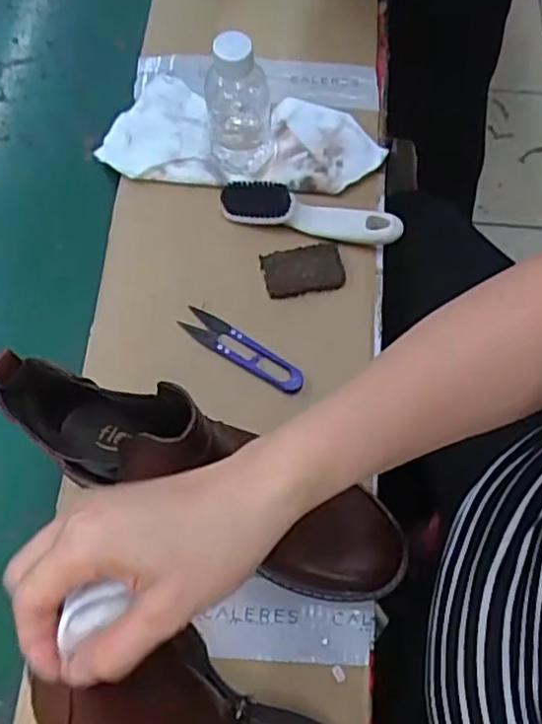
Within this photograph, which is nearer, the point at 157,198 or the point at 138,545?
the point at 138,545

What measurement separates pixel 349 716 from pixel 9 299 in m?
0.461

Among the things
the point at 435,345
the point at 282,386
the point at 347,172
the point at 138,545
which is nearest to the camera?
the point at 138,545

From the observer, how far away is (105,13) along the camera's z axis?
79.5cm

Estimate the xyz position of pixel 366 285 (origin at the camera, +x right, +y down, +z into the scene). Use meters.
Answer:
(0.086, -0.069, 0.604)

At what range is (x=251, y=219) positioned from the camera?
24.10 inches

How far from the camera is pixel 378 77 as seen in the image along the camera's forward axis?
69.0 cm

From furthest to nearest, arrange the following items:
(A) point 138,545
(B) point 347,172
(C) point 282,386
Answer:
(B) point 347,172, (C) point 282,386, (A) point 138,545

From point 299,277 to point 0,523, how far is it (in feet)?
1.039

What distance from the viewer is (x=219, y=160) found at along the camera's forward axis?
63.0cm

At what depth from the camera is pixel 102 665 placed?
28.1 centimetres

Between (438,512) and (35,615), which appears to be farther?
(438,512)

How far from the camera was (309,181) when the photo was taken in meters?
0.626

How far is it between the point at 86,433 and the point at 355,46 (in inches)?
27.26

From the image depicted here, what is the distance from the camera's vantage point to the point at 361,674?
1.594ft

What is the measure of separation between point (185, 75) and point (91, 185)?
0.478 feet

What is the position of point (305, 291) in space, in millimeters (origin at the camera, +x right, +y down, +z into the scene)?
(32, -63, 599)

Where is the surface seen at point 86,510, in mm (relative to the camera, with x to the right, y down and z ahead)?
(-75, 60, 283)

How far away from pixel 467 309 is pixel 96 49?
0.599m

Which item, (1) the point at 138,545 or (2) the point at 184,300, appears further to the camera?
(2) the point at 184,300

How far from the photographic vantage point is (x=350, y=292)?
60.2 cm

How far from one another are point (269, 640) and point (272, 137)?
1.439ft

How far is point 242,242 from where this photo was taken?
0.615 metres
